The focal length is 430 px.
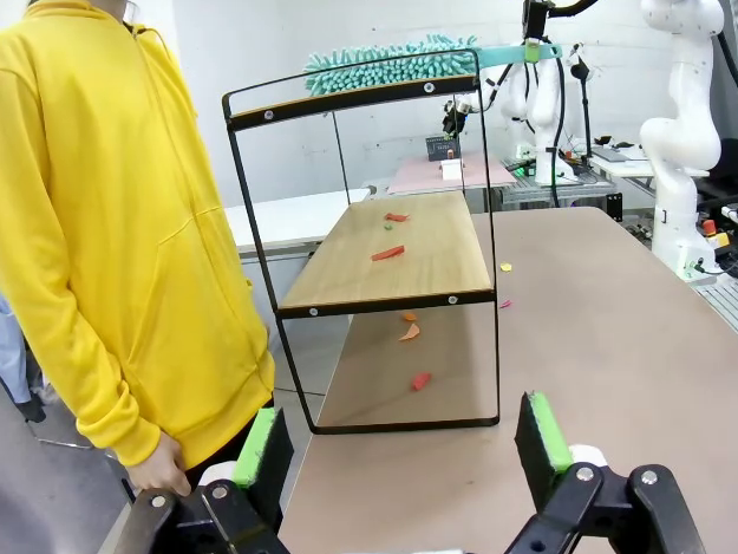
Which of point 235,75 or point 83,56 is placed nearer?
point 83,56

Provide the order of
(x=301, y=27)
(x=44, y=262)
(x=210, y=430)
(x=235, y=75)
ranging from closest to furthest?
(x=44, y=262) → (x=210, y=430) → (x=235, y=75) → (x=301, y=27)

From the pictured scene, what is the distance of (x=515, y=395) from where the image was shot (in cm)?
45.4

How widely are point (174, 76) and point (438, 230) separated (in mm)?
462

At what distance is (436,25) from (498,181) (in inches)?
76.89

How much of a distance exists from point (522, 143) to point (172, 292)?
97.14 inches

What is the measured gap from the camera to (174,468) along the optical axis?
0.463 m

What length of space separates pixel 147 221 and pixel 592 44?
3.665 m

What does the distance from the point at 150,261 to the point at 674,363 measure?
0.671 metres

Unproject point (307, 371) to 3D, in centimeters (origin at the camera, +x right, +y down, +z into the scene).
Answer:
(-29.2, 44.5, 196.3)

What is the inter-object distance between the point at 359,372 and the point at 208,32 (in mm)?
2125

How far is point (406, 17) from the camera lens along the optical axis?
9.758 feet

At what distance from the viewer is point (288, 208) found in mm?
1579

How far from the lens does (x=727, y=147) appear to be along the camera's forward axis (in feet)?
6.747

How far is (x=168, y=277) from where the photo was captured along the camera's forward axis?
50.3 centimetres

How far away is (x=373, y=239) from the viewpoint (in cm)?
53.6

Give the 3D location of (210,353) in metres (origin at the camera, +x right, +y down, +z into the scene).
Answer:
(-0.220, 0.104, 0.556)

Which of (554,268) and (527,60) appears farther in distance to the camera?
(554,268)

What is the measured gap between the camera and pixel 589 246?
81.0cm

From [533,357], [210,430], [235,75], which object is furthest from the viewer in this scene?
[235,75]

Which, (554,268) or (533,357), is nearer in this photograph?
(533,357)

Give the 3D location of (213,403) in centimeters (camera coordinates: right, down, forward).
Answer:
(-22.0, 17.5, 55.4)

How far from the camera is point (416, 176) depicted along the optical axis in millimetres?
2100
